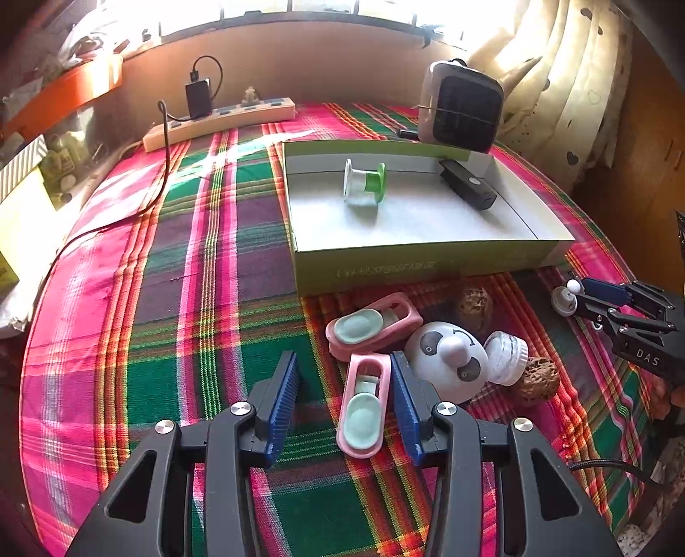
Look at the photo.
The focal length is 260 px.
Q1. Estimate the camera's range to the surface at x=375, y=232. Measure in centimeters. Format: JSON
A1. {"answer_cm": 18.8}

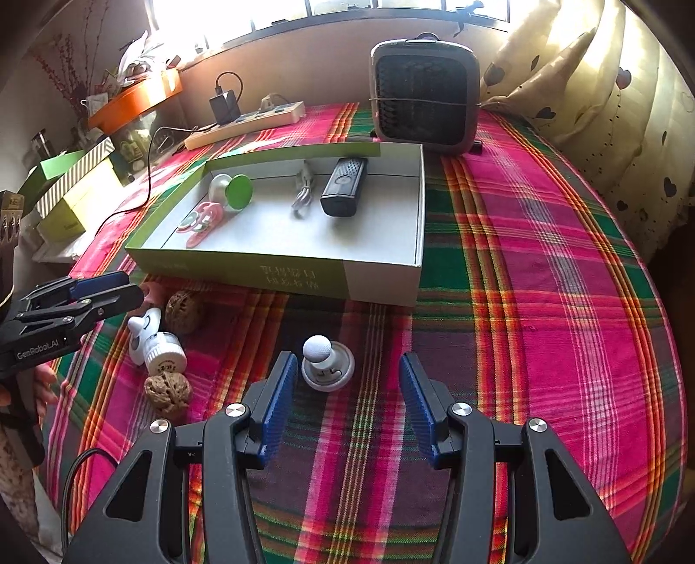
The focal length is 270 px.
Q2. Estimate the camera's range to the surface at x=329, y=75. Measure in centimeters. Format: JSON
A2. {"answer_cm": 43.6}

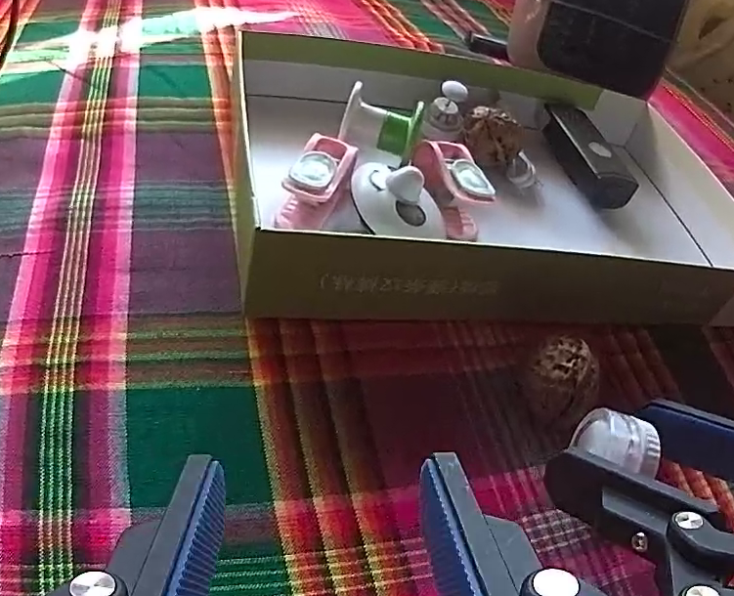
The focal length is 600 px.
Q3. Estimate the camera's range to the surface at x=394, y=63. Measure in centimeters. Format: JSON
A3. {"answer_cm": 27.9}

